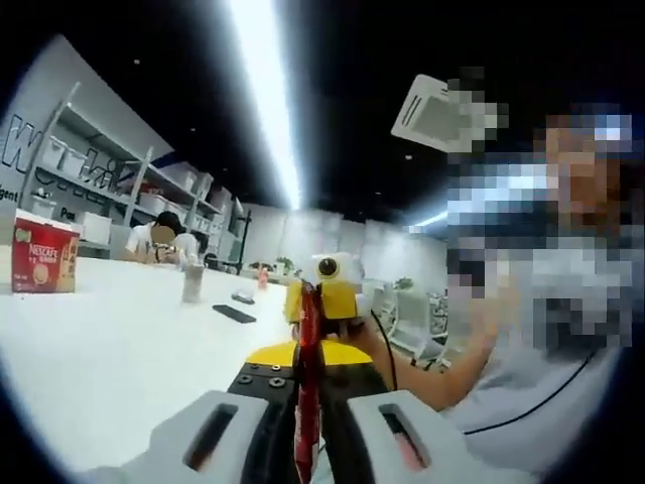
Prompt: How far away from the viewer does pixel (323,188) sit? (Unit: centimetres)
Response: Its depth is about 428.9 cm.

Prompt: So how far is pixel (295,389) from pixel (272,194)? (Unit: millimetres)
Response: It comes to 5228 mm.

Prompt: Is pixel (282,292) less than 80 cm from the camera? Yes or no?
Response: No

